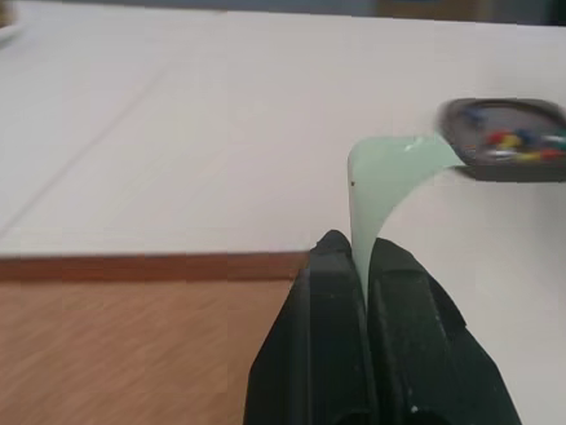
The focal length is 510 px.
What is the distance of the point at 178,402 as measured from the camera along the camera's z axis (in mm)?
199

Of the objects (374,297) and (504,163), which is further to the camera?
(504,163)

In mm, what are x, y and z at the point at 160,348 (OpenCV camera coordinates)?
(-51, 58, 219)

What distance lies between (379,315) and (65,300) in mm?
211

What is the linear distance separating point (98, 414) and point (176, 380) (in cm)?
3.1

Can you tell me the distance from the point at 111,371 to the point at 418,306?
0.576 feet

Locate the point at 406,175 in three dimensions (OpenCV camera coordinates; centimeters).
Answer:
(2.2, -0.7, 8.8)

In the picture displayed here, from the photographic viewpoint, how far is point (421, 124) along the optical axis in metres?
0.367

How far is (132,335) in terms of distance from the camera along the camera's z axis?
226 millimetres

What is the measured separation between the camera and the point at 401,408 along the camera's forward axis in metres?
0.058

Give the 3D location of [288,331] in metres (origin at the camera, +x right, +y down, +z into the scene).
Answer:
(0.001, 0.016, 0.068)

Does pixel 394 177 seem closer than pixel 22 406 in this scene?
Yes

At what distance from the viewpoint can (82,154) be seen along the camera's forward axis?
358 mm

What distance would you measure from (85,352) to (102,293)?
0.032 metres

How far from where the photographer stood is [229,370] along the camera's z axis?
0.685ft

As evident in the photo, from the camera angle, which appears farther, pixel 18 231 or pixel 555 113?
pixel 555 113

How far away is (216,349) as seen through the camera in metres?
0.217

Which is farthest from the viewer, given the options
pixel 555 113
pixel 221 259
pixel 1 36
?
pixel 1 36

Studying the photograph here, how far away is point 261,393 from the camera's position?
0.062 m

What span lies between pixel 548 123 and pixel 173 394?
0.292 m

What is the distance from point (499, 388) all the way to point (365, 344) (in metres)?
0.017

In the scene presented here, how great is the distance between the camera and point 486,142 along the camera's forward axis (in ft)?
1.051

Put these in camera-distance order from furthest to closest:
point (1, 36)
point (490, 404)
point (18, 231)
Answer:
point (1, 36) > point (18, 231) > point (490, 404)
